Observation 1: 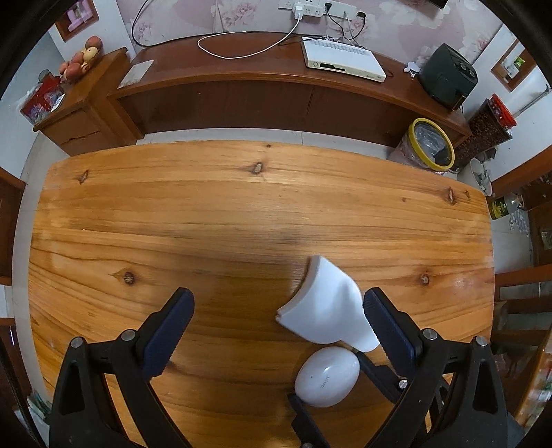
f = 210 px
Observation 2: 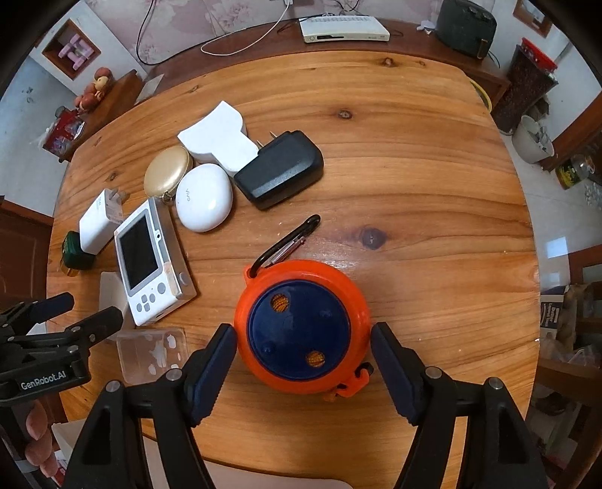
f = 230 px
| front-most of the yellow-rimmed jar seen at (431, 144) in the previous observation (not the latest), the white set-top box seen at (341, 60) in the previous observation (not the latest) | The white set-top box |
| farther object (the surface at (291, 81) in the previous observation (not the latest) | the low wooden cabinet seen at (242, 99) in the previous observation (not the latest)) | The low wooden cabinet seen at (242, 99) in the previous observation (not the latest) |
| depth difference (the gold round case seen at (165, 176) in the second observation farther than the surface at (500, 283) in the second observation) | 2.8 centimetres |
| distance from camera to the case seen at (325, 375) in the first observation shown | 12.2 centimetres |
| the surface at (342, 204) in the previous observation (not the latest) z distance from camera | 17.5 centimetres |
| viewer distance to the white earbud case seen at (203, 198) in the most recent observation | 14.6 centimetres |
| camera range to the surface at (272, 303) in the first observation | 15.3 centimetres |
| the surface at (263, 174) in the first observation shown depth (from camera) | 17.5 centimetres |
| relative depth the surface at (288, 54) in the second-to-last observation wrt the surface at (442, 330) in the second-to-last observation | 46.3 centimetres |
